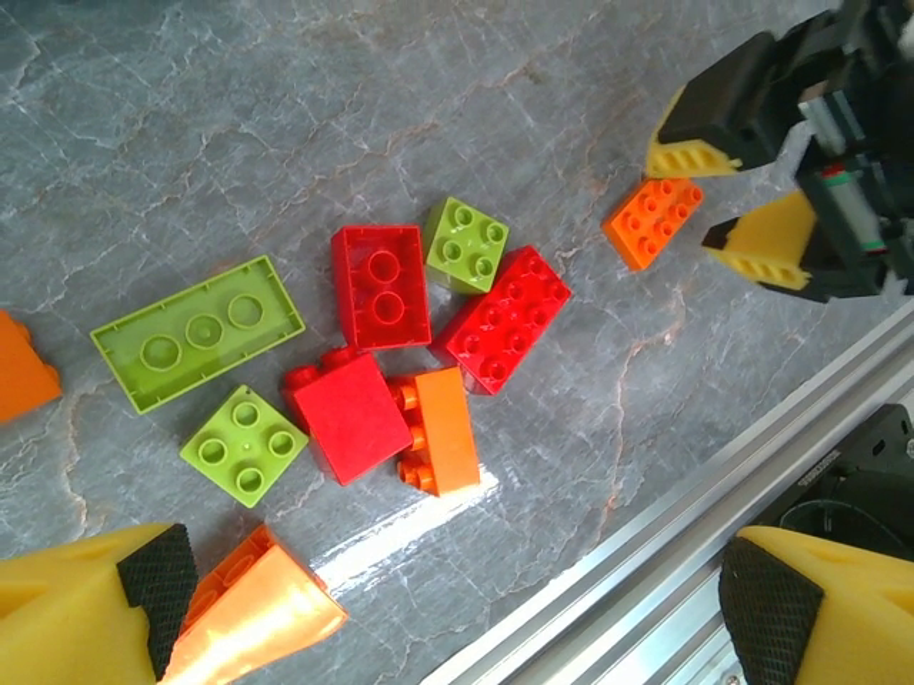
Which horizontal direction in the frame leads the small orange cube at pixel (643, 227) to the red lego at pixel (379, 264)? left
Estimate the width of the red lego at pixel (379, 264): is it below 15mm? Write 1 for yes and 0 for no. 0
